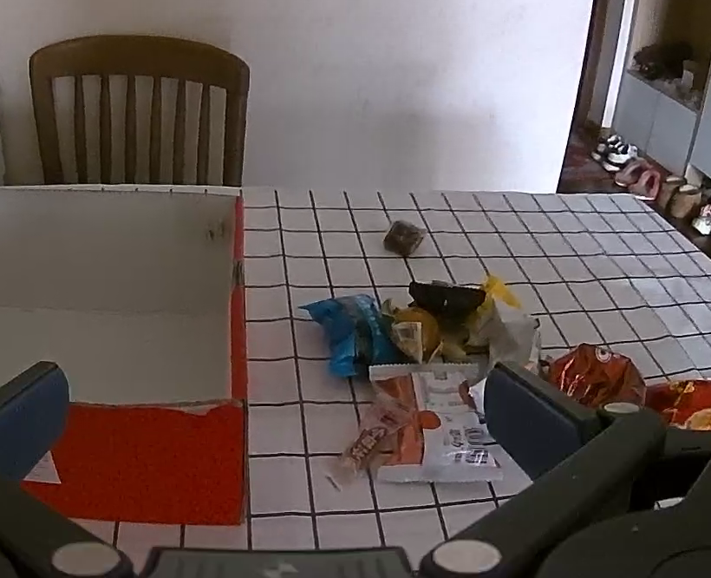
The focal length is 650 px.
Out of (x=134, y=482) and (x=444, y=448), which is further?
(x=444, y=448)

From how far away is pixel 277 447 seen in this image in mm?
394

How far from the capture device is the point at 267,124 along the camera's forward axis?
4.125ft

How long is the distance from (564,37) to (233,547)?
1268 millimetres

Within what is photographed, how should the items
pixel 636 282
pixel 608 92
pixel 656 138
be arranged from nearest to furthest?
pixel 636 282 → pixel 656 138 → pixel 608 92

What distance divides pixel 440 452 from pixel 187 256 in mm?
226

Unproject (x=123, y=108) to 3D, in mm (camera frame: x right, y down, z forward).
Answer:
(-439, -339, 1146)

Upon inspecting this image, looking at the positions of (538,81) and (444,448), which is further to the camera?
(538,81)

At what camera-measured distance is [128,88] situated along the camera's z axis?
1118mm

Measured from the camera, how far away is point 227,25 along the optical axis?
3.694 feet

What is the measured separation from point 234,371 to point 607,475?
0.242 metres

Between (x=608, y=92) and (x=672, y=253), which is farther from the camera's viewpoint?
(x=608, y=92)

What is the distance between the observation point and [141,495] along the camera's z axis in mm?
313

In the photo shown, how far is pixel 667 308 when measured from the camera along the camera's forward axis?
56.4cm

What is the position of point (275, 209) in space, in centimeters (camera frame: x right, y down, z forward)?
(-8.0, -7.9, 64.0)

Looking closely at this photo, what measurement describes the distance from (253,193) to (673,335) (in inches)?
17.18

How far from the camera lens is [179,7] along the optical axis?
1.087 metres

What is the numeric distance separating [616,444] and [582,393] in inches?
13.34

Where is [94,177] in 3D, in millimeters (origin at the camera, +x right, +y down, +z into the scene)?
(-517, -216, 1207)

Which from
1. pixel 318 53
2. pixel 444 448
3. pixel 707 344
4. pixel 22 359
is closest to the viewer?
pixel 444 448

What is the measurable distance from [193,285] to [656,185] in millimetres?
2508

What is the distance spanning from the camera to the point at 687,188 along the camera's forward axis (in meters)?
2.405

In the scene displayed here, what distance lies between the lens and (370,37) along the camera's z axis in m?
1.197
